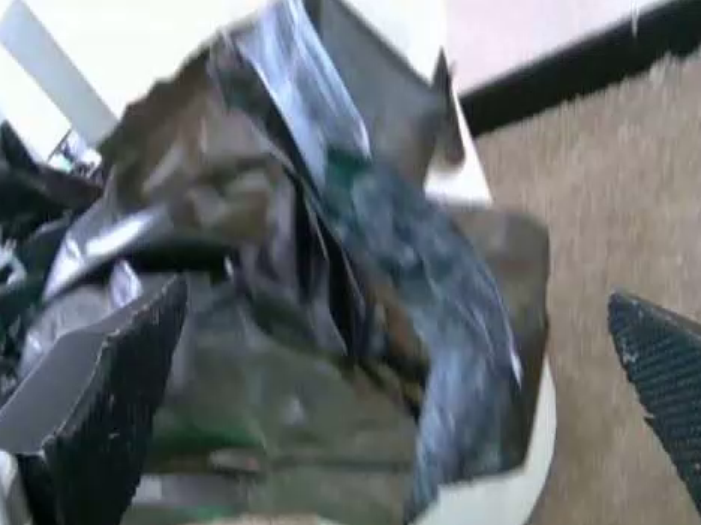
Report the depth difference of point (622, 171) with respect to point (692, 231). Answer in millimetres. A rough figure will do. Digits only. -> 75
How far is point (569, 394) from me, looking through this camera? Answer in millimetres. A rough figure will do. Digits only. -> 393
Estimate how far from the lens point (593, 310) is. Answer in millimetres. A rough figure will do. Digits only. -> 424
